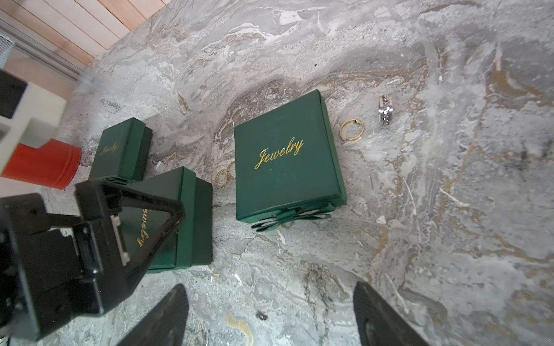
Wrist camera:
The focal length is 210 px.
Which object lies further away from the lens, the surface at (394, 97) or the surface at (489, 295)?
=> Looks like the surface at (394, 97).
How far apart are the surface at (458, 35) and the surface at (489, 295) in real space, point to point? Roughly is fine.
=> My estimate is 7 inches.
Checking: how far is the surface at (413, 131) from my camera right now? Roughly is fine.
=> I'd say 7 inches.
How far is the surface at (404, 92) from where the picture was taken? Roughly is fine.
=> Depth: 7 inches.
Which of the two, the surface at (458, 35) or the surface at (478, 300), is further from the camera?
=> The surface at (458, 35) lies farther out.
